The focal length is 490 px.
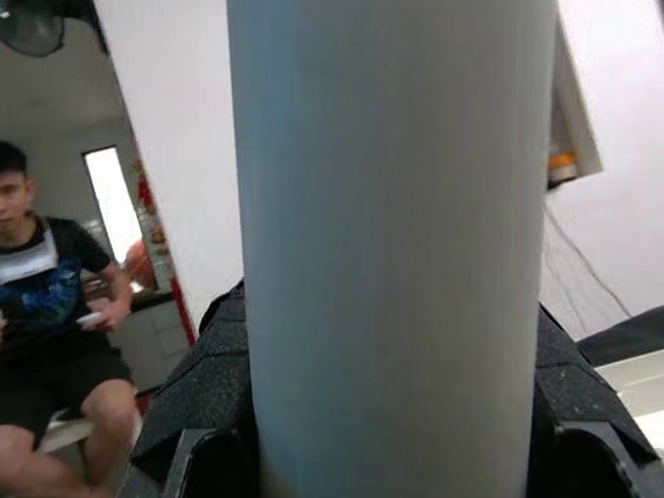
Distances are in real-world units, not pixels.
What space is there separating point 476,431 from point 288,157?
3.8 centimetres

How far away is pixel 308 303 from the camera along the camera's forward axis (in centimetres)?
5.5

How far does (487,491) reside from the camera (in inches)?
2.32

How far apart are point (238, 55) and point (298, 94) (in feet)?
0.034

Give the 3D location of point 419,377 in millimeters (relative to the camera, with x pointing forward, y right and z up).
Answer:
(54, 10, -14)

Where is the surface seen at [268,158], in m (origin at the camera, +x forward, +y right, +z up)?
(0.056, -0.007, 0.010)

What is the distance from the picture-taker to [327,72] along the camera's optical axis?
0.171 feet

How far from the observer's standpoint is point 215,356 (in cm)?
6.9

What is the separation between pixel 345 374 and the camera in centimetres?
5.5

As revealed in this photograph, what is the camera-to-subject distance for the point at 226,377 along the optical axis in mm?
66

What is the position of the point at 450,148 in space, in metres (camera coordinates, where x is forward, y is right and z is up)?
(0.053, 0.013, 0.011)

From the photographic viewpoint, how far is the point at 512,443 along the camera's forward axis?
0.196 ft

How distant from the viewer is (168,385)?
66 millimetres

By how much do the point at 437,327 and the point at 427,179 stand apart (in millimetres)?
16

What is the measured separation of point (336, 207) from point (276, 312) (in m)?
0.014

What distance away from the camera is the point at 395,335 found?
0.054 meters

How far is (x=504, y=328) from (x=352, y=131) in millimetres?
28
